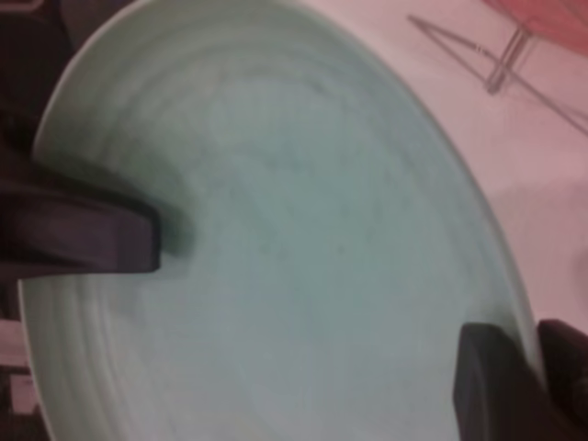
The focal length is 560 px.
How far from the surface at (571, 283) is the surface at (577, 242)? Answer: 23mm.
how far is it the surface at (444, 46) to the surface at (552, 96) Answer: 95mm.
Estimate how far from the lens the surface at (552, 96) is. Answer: 336mm.
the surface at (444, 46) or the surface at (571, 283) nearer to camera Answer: The surface at (571, 283).
